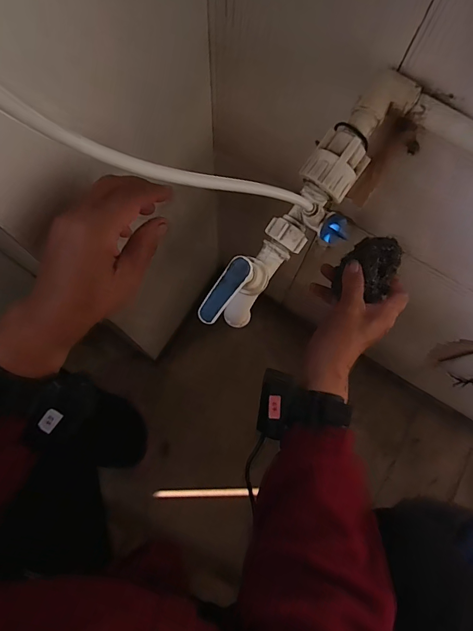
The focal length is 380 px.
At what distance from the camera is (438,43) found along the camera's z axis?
0.262m

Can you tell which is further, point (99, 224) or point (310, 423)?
point (310, 423)

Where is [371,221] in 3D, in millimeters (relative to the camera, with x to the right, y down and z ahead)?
(160, -111, 452)

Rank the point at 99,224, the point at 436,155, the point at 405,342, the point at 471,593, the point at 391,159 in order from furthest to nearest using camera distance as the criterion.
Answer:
the point at 405,342, the point at 471,593, the point at 391,159, the point at 436,155, the point at 99,224

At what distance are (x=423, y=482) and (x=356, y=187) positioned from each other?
0.650 m

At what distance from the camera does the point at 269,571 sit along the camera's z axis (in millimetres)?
345

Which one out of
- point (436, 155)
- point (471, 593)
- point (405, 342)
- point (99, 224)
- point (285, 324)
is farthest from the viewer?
point (285, 324)

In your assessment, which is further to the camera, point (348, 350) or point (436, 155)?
point (348, 350)

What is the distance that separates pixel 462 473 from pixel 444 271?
1.728ft

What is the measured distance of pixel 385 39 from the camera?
28.2cm

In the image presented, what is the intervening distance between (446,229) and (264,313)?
0.463m

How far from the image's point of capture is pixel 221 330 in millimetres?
831

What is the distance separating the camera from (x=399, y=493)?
0.770 metres

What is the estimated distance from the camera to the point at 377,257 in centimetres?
42.6

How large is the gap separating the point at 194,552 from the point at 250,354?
39.2 cm

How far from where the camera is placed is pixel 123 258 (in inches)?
11.06

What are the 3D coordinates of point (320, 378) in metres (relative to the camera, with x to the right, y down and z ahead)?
(0.090, 0.068, 0.409)

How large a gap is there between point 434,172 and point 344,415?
0.248 meters

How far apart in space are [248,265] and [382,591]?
0.999 ft

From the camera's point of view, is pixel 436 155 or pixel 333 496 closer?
pixel 436 155

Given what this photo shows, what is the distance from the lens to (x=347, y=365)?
15.91 inches

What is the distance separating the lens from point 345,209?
1.507 feet

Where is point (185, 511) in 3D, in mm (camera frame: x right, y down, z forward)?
(-100, 383, 747)
